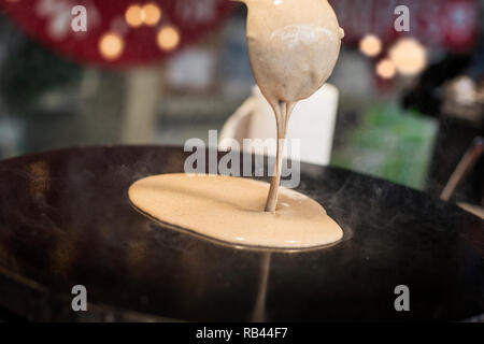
the white container depth	112.4 cm
